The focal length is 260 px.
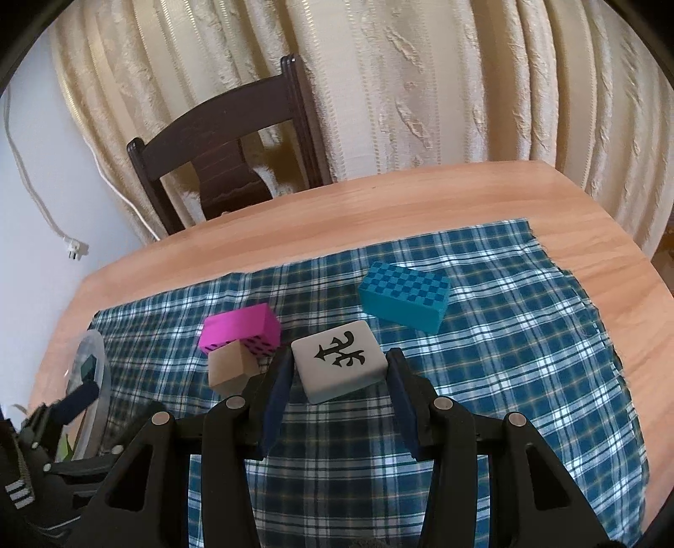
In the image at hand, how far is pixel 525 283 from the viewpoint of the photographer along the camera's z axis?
17.2 cm

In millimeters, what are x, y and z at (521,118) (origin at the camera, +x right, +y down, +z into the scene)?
(414, -377, 381)

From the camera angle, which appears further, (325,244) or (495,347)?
(325,244)

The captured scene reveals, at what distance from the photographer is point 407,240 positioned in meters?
0.230

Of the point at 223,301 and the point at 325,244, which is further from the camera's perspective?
the point at 325,244

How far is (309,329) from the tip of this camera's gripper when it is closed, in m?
0.073

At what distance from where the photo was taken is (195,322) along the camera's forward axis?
231mm

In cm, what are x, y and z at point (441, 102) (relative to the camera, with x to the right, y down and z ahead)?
(21.6, -38.5, 41.3)

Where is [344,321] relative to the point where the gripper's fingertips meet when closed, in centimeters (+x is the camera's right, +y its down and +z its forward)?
(0.4, -1.0, 6.8)

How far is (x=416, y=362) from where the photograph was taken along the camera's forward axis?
6.26 inches

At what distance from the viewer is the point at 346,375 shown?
0.102 m

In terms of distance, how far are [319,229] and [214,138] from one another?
28.7 cm

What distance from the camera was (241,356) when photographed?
6.37 inches

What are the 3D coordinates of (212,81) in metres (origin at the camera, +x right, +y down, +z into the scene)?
(-0.260, -0.420, 0.362)

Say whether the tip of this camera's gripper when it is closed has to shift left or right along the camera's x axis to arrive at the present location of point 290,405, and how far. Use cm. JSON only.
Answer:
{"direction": "left", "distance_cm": 3.3}

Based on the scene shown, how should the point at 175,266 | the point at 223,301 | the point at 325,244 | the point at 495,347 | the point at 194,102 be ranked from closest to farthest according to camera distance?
the point at 495,347
the point at 223,301
the point at 325,244
the point at 175,266
the point at 194,102

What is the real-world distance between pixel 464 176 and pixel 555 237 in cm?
16.3

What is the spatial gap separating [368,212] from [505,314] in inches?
7.56

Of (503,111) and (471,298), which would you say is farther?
(503,111)

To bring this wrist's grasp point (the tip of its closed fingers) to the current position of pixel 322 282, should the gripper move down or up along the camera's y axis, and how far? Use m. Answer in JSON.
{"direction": "up", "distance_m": 0.040}

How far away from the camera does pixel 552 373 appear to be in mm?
120

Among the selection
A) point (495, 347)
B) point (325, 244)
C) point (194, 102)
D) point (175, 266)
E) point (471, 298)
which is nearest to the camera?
point (495, 347)

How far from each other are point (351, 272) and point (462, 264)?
9.9 cm

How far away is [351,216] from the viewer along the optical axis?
0.974ft

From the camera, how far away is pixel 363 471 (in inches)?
4.67

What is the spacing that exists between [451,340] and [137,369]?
301mm

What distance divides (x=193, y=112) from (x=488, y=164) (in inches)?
19.93
